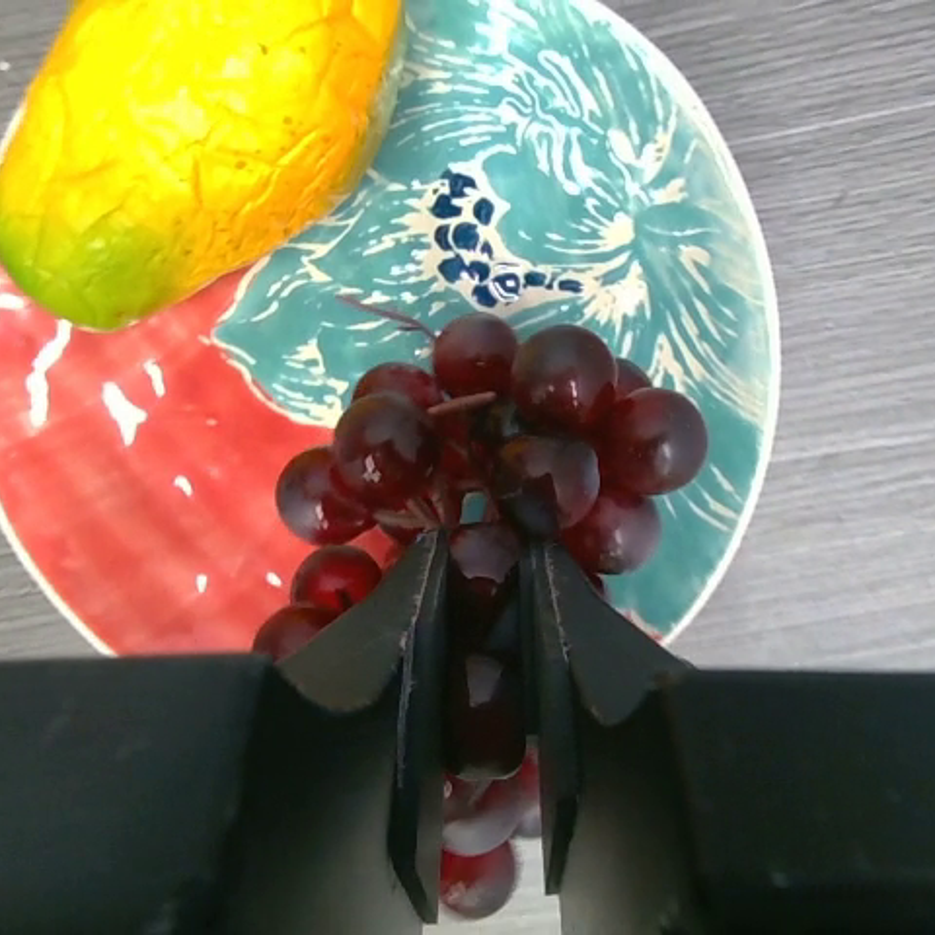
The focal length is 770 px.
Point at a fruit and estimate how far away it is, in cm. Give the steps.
Pixel: (187, 135)
Edges: (0, 164), (367, 164)
Apparent size = 367 - 0 = 367 px
Physical size: about 7.6 cm
Depth = focal length * physical size / apparent size = 770 * 7.6 / 367 = 15.9 cm
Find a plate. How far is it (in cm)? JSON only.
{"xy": [552, 184], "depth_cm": 19.8}
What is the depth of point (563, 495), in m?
0.132
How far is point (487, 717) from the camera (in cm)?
11.7
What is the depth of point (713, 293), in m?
0.193
